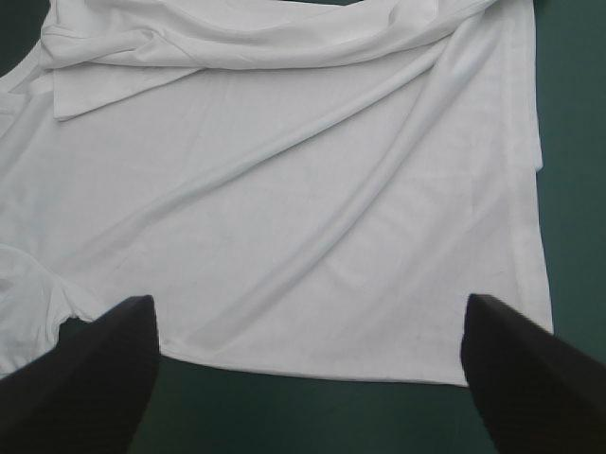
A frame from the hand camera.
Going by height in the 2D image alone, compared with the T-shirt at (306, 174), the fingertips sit lower.
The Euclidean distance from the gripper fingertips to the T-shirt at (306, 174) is 0.307 m.
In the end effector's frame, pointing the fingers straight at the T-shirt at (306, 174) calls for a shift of 0.001 m to the right and 0.051 m down.
